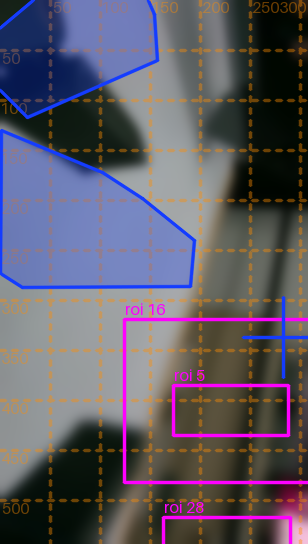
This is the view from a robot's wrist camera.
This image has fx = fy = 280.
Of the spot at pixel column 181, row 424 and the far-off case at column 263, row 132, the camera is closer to the far-off case at column 263, row 132.
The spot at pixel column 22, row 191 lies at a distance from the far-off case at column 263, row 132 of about four hundred three millimetres.
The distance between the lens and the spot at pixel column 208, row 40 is three hundred twenty-one millimetres.
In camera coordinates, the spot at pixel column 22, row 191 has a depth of one hundred eighty-three millimetres.
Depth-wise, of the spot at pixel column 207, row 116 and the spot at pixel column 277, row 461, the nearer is the spot at pixel column 207, row 116.
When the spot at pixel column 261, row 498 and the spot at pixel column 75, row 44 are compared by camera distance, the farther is the spot at pixel column 261, row 498.
